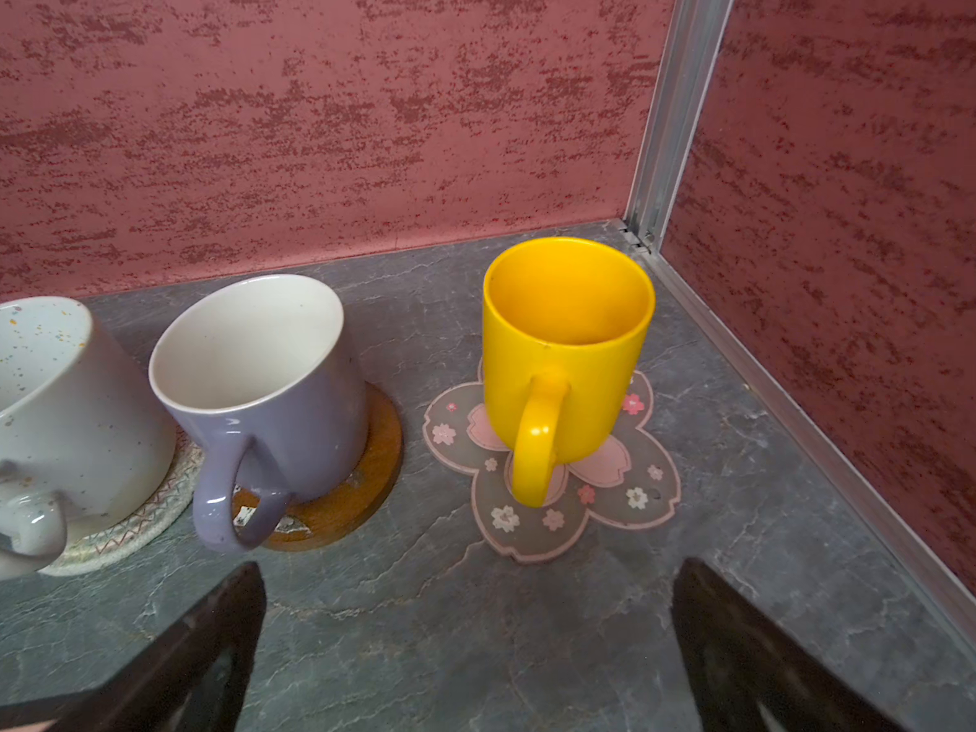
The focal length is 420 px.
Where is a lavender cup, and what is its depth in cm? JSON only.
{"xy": [272, 402], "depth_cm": 16.8}
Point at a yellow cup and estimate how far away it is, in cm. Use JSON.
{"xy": [566, 349], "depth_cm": 17.5}
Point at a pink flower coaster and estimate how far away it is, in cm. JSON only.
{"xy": [557, 504], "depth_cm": 23.3}
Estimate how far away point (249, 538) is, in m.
0.17
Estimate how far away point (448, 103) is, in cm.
36.9
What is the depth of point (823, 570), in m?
0.20
